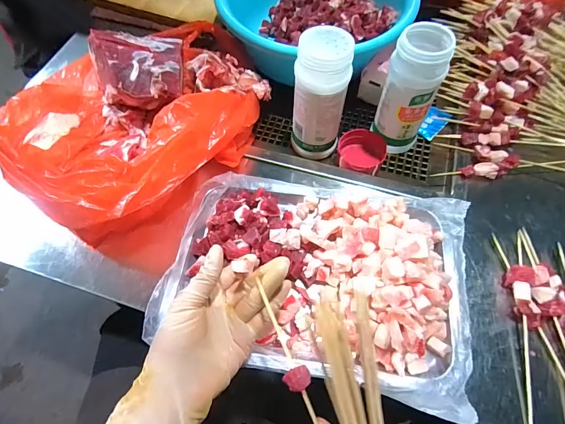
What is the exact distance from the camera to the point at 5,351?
82.4 cm

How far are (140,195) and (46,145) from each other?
225mm

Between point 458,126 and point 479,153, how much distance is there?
0.190ft

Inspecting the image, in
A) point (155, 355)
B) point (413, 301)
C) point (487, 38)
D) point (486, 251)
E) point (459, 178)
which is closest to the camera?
point (155, 355)

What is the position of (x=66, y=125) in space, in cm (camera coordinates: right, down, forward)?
(-31.2, -12.5, 47.7)

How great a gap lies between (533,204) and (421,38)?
9.85 inches

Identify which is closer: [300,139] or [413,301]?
[413,301]

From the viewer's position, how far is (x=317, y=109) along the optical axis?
0.386 metres

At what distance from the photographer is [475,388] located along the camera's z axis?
0.319 m

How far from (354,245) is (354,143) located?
191 mm

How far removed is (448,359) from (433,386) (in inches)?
1.20

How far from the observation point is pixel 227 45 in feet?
1.730

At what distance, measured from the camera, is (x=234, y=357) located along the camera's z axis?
26.9cm

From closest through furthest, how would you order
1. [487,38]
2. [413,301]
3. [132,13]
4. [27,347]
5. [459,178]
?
[413,301]
[459,178]
[487,38]
[132,13]
[27,347]

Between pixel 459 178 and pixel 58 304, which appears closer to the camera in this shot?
pixel 459 178

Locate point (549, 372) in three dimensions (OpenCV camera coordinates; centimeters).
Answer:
(26.4, 15.9, 32.7)

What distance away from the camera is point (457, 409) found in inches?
11.60

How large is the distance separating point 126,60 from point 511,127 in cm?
50.5

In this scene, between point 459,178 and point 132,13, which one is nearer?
point 459,178

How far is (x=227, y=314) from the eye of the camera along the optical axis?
0.921 ft

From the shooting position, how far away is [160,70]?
1.330 ft

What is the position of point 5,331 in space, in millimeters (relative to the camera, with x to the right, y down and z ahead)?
(-703, 302, 839)

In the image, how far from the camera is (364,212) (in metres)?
0.382
